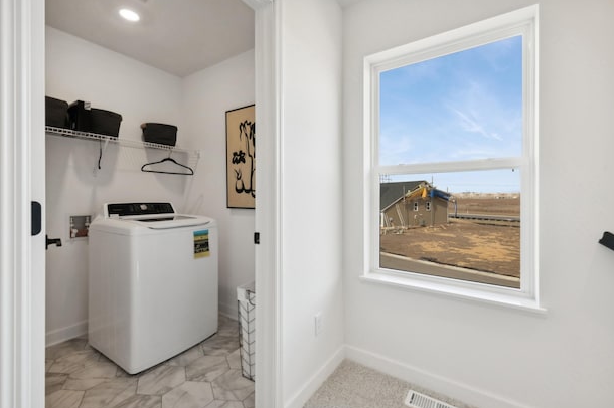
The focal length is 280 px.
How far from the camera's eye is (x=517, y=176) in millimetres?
1590

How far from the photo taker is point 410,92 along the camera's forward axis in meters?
1.92

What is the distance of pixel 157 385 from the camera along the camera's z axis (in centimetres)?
174

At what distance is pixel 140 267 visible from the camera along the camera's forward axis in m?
1.80

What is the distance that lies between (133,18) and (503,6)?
238 centimetres

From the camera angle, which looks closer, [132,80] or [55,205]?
[55,205]

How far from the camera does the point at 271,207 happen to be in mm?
1395

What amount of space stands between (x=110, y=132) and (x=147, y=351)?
1664 mm

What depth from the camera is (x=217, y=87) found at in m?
2.76

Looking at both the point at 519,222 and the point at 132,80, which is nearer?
the point at 519,222

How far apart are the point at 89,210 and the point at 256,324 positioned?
6.22 ft

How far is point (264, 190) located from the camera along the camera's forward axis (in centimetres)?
141

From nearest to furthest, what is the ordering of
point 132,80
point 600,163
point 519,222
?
point 600,163 → point 519,222 → point 132,80

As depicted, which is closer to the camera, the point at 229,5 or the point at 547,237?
the point at 547,237

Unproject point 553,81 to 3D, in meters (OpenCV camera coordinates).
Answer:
(1.20, -0.60, 1.41)

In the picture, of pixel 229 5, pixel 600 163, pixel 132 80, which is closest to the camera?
pixel 600 163

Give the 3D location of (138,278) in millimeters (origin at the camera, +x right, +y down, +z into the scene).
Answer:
(-1077, 477, 1790)

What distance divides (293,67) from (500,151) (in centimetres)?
126

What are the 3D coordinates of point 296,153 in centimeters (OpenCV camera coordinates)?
(-6, -28, 154)

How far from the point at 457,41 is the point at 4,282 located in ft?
7.46

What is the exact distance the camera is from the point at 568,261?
54.6 inches

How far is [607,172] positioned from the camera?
4.29 feet

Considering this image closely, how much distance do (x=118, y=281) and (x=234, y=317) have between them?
3.73ft
